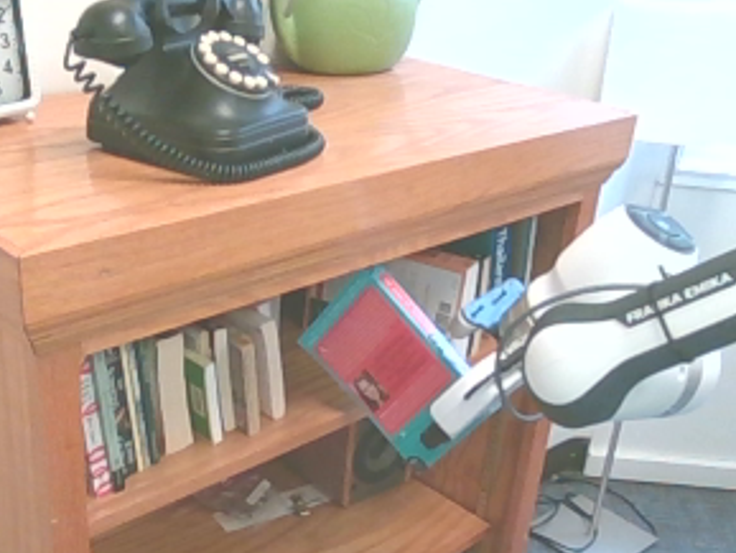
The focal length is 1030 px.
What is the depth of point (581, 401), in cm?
78.5
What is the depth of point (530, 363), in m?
0.817
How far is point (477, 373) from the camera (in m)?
0.927
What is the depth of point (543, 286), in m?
0.923
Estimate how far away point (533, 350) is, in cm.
81.6
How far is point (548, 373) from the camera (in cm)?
80.0
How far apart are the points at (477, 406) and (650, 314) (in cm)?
21.6
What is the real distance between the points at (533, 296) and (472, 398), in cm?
10.8
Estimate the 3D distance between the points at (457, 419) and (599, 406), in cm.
18.1
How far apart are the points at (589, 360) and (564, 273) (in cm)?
14.0
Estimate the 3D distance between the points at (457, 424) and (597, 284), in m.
0.178
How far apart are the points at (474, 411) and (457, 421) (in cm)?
2.2
